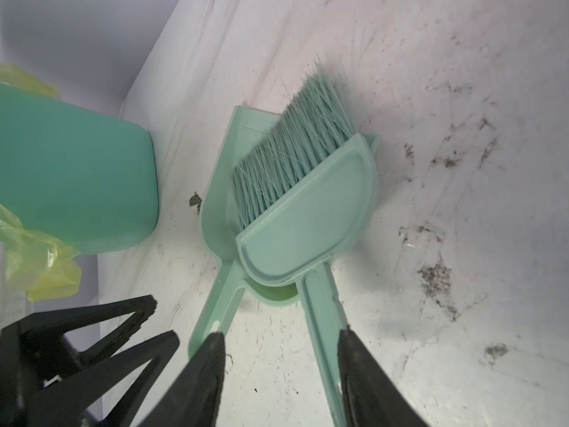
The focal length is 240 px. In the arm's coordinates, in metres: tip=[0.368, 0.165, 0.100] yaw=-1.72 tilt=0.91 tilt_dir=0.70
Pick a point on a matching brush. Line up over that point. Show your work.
Matching brush: pixel (310, 206)
Where the gripper would land: (333, 314)
Gap right in the picture ≈ -0.021 m
Gap up in the picture ≈ 0.054 m
Picture right, in the arm's axes = (cos(yaw), sin(yaw)) = (cos(-1.72), sin(-1.72)) = (-0.149, -0.989)
Picture up, in the arm's axes = (-sin(yaw), cos(yaw)) = (0.989, -0.149)
Move = gap right × picture right + gap up × picture up = -0.021 × (-0.149, -0.989) + 0.054 × (0.989, -0.149) = (0.057, 0.013) m
Goal = tip + move = (0.368, 0.165) + (0.057, 0.013) = (0.425, 0.178) m
Length of the move = √(0.057² + 0.013²) = 0.058 m
Lined up before moving (within 0.02 m)? 0.058 ≥ 0.02, so no
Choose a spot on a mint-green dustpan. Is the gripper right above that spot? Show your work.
Mint-green dustpan: pixel (216, 206)
Where the gripper would land: (333, 314)
Gap right in the picture ≈ -0.136 m
Gap up in the picture ≈ 0.062 m
Picture right, in the arm's axes = (cos(yaw), sin(yaw)) = (cos(-1.72), sin(-1.72)) = (-0.149, -0.989)
Picture up, in the arm's axes = (-sin(yaw), cos(yaw)) = (0.989, -0.149)
Move = gap right × picture right + gap up × picture up = -0.136 × (-0.149, -0.989) + 0.062 × (0.989, -0.149) = (0.082, 0.125) m
Goal = tip + move = (0.368, 0.165) + (0.082, 0.125) = (0.450, 0.290) m
Length of the move = √(0.082² + 0.125²) = 0.149 m
Lined up (within 0.02 m)? 0.149 ≥ 0.02, so no
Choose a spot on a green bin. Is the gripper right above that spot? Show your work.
Green bin: pixel (52, 166)
Where the gripper would land: (333, 314)
Gap right in the picture ≈ -0.313 m
Gap up in the picture ≈ 0.110 m
Picture right, in the arm's axes = (cos(yaw), sin(yaw)) = (cos(-1.72), sin(-1.72)) = (-0.149, -0.989)
Picture up, in the arm's axes = (-sin(yaw), cos(yaw)) = (0.989, -0.149)
Move = gap right × picture right + gap up × picture up = -0.313 × (-0.149, -0.989) + 0.110 × (0.989, -0.149) = (0.155, 0.293) m
Goal = tip + move = (0.368, 0.165) + (0.155, 0.293) = (0.523, 0.458) m
Length of the move = √(0.155² + 0.293²) = 0.331 m
Lined up (within 0.02 m)? 0.331 ≥ 0.02, so no
